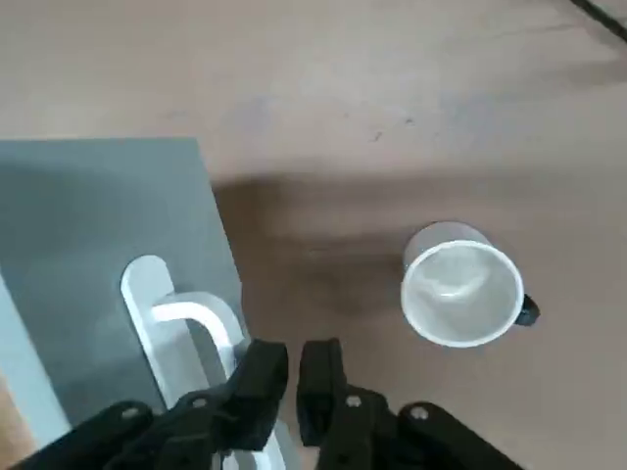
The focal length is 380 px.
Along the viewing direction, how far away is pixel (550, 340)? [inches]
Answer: 15.4 inches
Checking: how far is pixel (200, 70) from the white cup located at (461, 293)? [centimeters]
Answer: 35.0 centimeters
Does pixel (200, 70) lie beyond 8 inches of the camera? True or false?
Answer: True
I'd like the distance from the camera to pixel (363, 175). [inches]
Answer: 14.9 inches
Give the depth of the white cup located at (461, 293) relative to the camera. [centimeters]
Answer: 39.0 centimeters
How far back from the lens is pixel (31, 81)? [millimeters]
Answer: 416 millimeters
